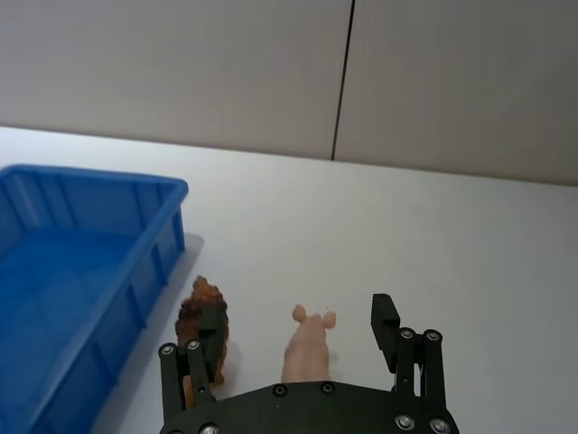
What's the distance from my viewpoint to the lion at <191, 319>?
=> It's roughly 21.8 centimeters from the lens.
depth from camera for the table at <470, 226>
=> It's about 42.2 centimeters away.
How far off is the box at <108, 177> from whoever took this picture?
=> I'd say 32.9 centimeters.
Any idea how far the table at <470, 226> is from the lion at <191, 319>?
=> My estimate is 34.7 centimeters.
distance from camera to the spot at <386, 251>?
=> Roughly 37.9 centimeters.
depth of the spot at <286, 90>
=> It's roughly 48.9 centimeters from the lens.
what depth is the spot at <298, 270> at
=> 34.9 centimeters or so.
